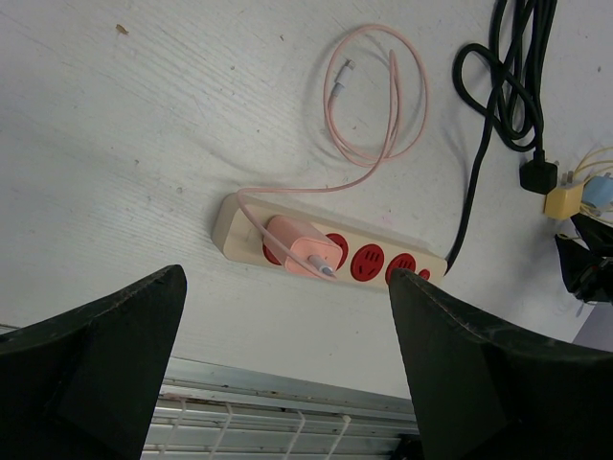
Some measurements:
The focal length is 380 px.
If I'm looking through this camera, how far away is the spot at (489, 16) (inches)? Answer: Maybe 14in.
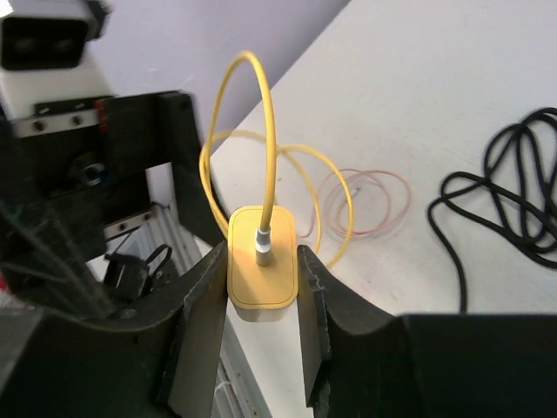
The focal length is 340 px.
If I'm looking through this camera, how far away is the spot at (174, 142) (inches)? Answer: Maybe 9in.
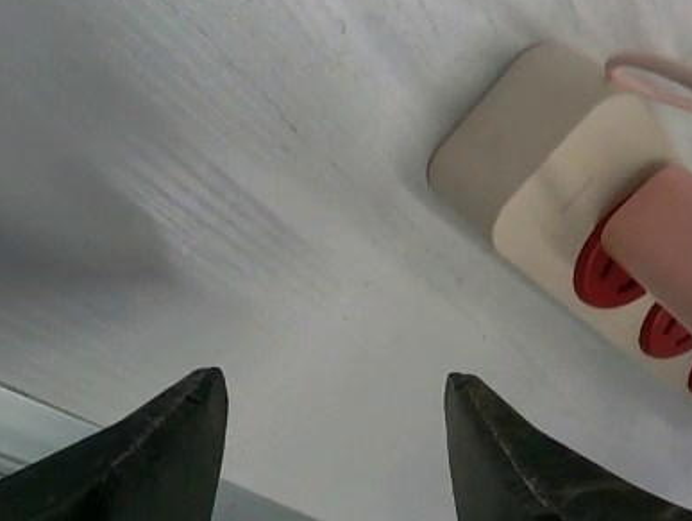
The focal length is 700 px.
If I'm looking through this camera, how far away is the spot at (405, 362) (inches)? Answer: Maybe 8in.
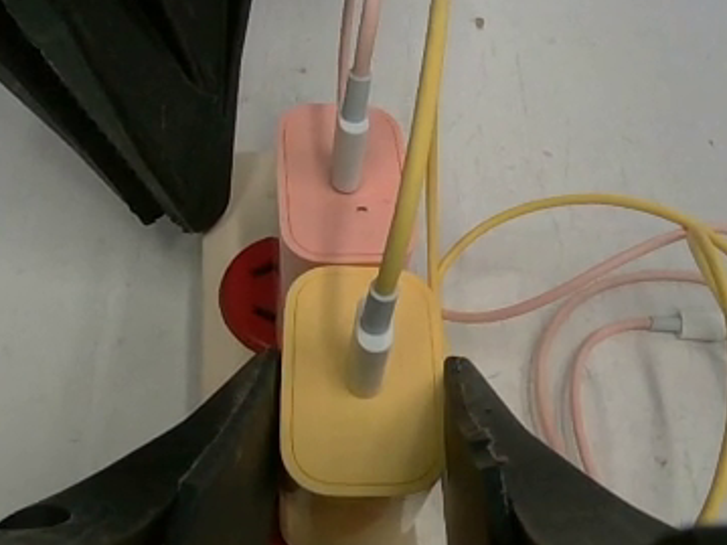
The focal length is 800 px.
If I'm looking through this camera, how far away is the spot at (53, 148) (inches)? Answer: Maybe 10in.
